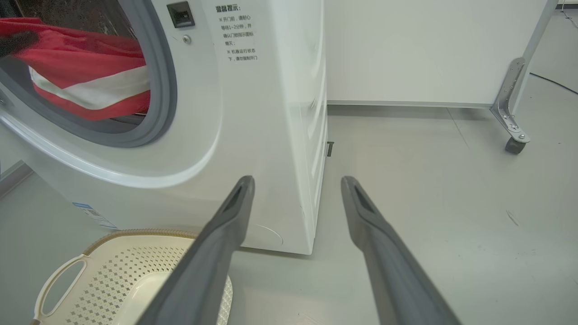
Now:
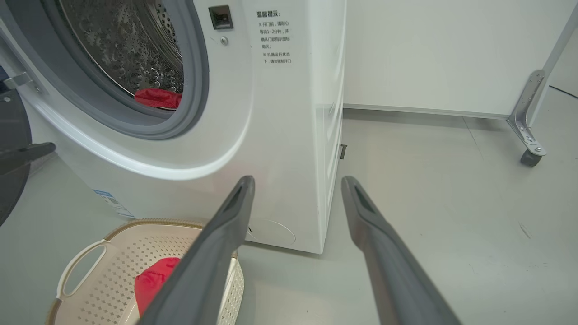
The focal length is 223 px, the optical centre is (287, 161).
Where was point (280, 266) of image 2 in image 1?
[270, 269]
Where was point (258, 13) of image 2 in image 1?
[217, 8]
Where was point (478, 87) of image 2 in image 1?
[460, 78]
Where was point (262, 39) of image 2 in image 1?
[224, 35]
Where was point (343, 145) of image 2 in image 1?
[329, 142]
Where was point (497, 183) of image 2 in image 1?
[483, 171]
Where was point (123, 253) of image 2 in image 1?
[105, 267]
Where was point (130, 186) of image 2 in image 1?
[108, 196]
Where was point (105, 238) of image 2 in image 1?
[85, 253]
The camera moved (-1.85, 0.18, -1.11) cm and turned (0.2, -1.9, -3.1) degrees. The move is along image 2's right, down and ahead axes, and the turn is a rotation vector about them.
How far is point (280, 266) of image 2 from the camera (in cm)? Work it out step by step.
Match in image 1: (270, 269)
Lens distortion: small
Without the rotation = (270, 269) rotated by (-0.2, 1.9, 3.1) degrees = (272, 269)
Disparity in x = 272 − 280 = -8 px, too small to triangulate
Depth by eye ≈ 47.3 cm
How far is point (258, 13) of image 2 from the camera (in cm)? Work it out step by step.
Match in image 1: (217, 8)
Lens distortion: small
Without the rotation = (217, 8) rotated by (-0.2, 1.9, 3.1) degrees = (233, 7)
Disparity in x = 233 − 258 = -25 px
Pixels from centre = 233 − 287 = -54 px
Depth = (focal length × move right − pixels from centre × move ahead) / disparity = (223 × (-1.85) − (-54) × (-1.11)) / (-25) = (-412.55 − 59.94) / (-25) = -472.49 / (-25) = 18.9 cm
